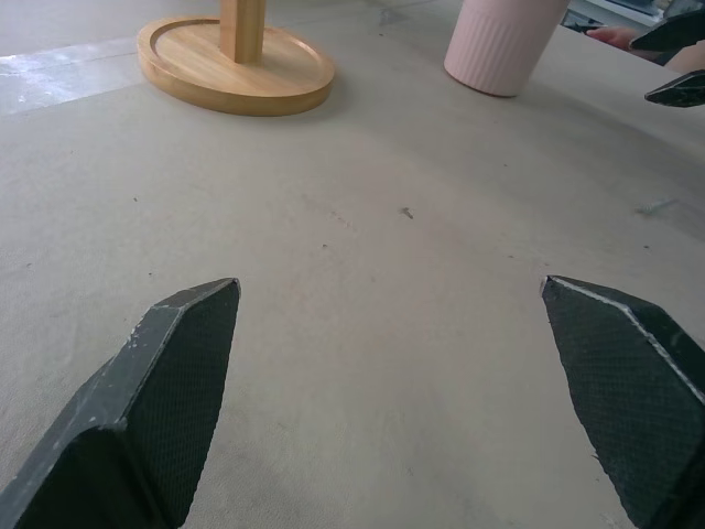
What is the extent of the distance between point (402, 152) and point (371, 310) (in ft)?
0.44

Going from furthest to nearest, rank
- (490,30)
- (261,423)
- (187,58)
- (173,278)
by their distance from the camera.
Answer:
(490,30) > (187,58) > (173,278) > (261,423)

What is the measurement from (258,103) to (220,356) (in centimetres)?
21.4

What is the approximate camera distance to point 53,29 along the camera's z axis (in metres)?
0.29

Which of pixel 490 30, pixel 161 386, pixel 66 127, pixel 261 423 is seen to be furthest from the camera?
pixel 490 30

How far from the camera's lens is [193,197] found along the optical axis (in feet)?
0.67

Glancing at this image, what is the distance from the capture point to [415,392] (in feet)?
0.51

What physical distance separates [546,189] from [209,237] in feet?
0.70

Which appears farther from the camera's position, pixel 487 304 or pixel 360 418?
pixel 487 304

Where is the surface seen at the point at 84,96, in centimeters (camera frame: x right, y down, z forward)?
(-15.1, -9.6, 24.2)

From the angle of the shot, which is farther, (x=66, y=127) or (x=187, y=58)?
(x=187, y=58)

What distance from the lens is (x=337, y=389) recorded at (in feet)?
0.49

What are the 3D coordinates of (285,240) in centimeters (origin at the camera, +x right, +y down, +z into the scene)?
(-3.0, -1.2, 19.7)

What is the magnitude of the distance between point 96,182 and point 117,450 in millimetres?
174

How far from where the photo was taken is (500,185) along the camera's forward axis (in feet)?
0.89

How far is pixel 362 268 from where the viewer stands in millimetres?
195

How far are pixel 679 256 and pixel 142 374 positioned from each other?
0.30m

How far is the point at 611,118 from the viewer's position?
40.2cm

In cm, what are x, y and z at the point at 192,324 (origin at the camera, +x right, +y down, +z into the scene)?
(-2.8, 1.0, 7.5)

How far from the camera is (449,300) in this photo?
19.2cm

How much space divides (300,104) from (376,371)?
191 millimetres

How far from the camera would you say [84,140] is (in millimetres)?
214

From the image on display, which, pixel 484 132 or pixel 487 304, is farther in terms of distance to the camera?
pixel 484 132
